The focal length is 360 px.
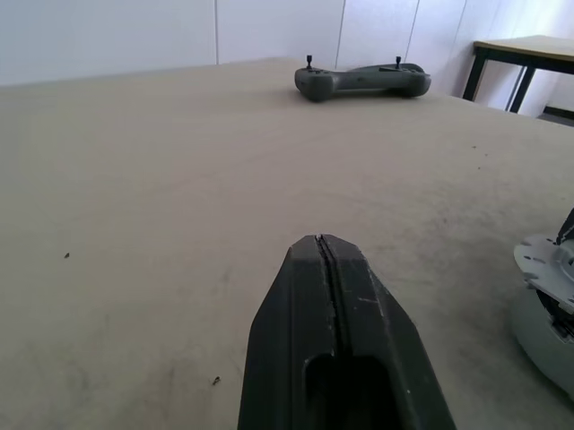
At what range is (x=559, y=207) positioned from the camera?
27.7cm

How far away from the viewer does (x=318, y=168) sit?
0.301 metres

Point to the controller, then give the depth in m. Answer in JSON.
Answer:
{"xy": [363, 81], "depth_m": 0.498}

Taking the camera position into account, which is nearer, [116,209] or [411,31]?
[116,209]

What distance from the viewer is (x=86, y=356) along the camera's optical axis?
0.139 meters

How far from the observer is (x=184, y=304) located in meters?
0.166

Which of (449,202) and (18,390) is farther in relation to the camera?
(449,202)

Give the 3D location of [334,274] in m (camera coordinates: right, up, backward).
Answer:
(0.010, -0.012, -0.073)

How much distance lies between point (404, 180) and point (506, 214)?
0.080 m

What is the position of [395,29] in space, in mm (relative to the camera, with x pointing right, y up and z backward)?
(307, 536, -980)

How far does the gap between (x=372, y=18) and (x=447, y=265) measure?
0.895 metres

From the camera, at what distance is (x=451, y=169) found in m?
0.323

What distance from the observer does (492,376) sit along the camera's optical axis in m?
0.144

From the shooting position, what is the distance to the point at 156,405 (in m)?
0.125

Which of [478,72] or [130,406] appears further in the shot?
[478,72]

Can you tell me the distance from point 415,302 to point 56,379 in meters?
0.161

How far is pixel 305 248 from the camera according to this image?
0.276 feet

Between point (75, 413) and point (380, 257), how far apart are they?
161 mm
